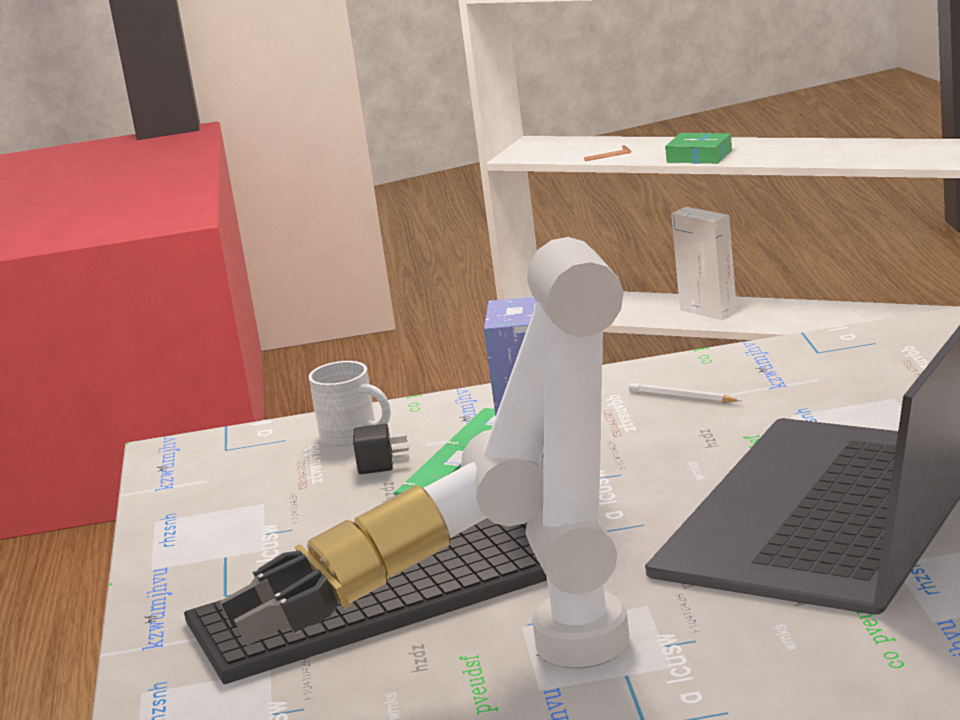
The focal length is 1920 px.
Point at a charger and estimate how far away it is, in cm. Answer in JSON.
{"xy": [377, 448], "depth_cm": 203.6}
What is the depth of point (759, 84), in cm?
547.9
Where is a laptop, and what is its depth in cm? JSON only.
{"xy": [830, 505], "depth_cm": 183.0}
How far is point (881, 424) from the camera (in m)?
2.01
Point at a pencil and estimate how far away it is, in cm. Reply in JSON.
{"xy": [681, 393], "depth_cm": 212.6}
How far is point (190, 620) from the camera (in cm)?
177.9
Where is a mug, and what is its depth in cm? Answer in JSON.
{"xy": [344, 401], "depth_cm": 210.6}
